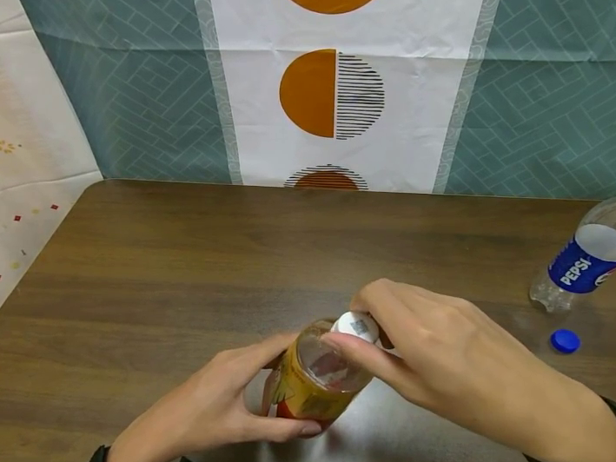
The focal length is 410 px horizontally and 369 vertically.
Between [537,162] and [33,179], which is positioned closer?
[537,162]

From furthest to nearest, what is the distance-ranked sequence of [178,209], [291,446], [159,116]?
[178,209], [159,116], [291,446]

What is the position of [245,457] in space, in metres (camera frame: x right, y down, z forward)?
(-0.065, 0.265, 0.437)

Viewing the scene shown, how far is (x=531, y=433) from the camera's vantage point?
21.4 cm

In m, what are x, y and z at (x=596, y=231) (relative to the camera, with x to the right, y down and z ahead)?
(0.309, 0.001, 0.429)

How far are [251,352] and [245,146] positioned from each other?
42.8cm

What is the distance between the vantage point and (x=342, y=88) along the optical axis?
58.3cm

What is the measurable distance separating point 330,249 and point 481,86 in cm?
33.5

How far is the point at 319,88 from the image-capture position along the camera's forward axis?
58.6 centimetres

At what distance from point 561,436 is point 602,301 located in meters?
0.42

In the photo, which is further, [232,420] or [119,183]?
[119,183]

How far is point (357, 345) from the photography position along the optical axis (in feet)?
0.84

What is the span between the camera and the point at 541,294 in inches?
21.43

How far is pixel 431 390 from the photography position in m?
0.23

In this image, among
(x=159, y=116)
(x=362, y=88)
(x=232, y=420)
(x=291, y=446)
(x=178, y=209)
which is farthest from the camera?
(x=178, y=209)

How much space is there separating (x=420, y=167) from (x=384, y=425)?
423mm

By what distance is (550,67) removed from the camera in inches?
20.86

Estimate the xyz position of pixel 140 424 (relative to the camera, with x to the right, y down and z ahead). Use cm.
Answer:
(-12.9, 16.6, 32.3)

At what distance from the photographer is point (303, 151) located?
2.197 feet

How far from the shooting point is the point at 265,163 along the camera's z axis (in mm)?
695

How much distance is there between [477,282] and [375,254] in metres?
0.15

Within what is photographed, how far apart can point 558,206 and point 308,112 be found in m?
0.45

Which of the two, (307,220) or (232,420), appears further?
(307,220)
